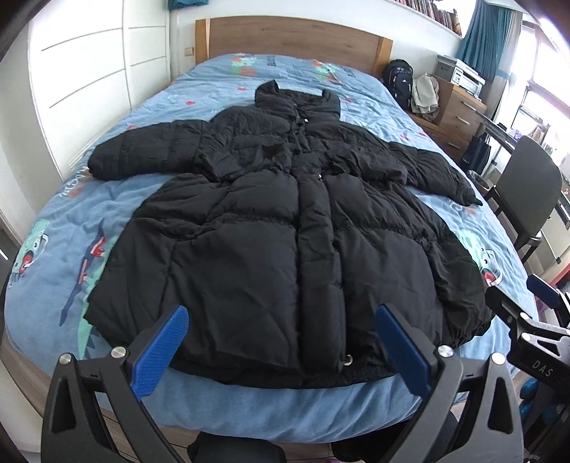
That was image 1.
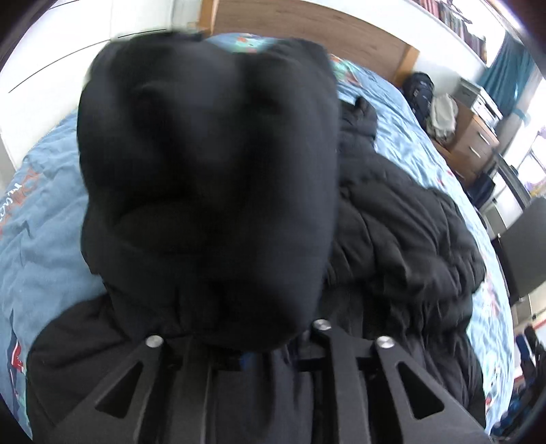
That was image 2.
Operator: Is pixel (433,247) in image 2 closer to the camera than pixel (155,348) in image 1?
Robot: No.
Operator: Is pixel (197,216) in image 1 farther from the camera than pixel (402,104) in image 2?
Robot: No.
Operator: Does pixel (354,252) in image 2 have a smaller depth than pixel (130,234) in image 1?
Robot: Yes.
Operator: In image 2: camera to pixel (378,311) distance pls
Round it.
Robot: Roughly 18 centimeters.
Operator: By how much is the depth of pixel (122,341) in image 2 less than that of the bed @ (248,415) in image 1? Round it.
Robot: 7 centimeters.
